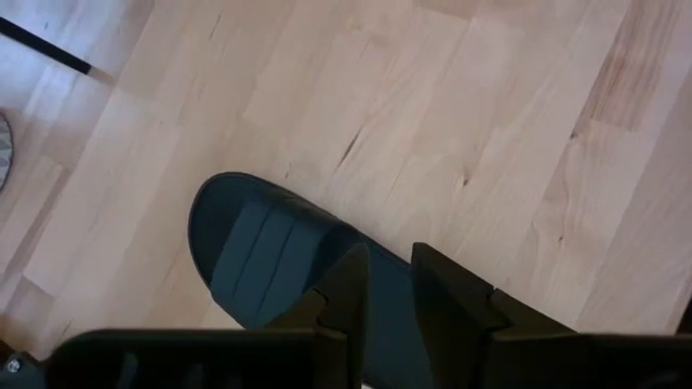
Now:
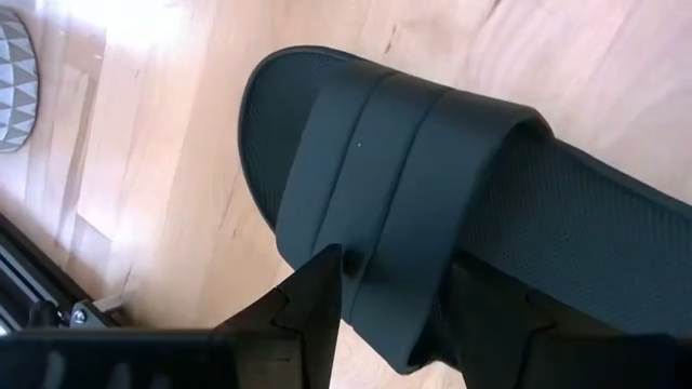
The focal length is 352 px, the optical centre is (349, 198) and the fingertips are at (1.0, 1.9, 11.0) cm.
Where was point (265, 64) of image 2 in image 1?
[212, 178]
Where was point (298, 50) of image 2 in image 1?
[233, 174]
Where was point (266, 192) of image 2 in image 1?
[202, 261]
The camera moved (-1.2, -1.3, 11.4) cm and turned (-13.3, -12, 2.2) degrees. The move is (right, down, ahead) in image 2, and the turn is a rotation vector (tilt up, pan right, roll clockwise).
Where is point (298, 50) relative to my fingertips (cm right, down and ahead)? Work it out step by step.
Match in image 1: (233, 174)
Lens distortion: small
Without the rotation = (233, 174) rotated by (13.3, 12, -2.2) degrees = (305, 95)
Disparity in y = 95 - 50 = 45 px
Pixels from centre = 95 - 198 = -103 px
Depth = (focal length × move down - pixels from centre × move ahead) / disparity = (352 × (-1.3) - (-103) × 11.4) / 45 = (-457.6 - (-1174.2)) / 45 = 716.6 / 45 = 15.9 cm
Right of the camera = (x - centre x) × depth / focal length = (298 - 349) × 15.9 / 352 = -2.3 cm
Down from the camera = (y - centre y) × depth / focal length = (50 - 198) × 15.9 / 352 = -6.7 cm
From the fingertips = (right, down, depth) - fingertips = (-2.3, -6.7, 15.9) - (1.0, 1.9, 11.0) = (-3.3, -8.6, 4.9) cm
Would the fingertips close on that exact spot? no
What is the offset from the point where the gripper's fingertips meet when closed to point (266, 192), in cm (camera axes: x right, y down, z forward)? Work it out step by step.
Match in image 1: (202, 261)
Lens distortion: small, but the point shifts too little to triangulate reliably
Estimated depth ≈ 16.5 cm
Right of the camera = (x - centre x) × depth / focal length = (266 - 349) × 16.5 / 352 = -3.9 cm
Down from the camera = (y - centre y) × depth / focal length = (192 - 198) × 16.5 / 352 = -0.3 cm
From the fingertips = (right, down, depth) - fingertips = (-3.9, -0.3, 16.5) - (1.0, 1.9, 11.0) = (-4.9, -2.2, 5.5) cm
Would the fingertips close on that exact spot? no
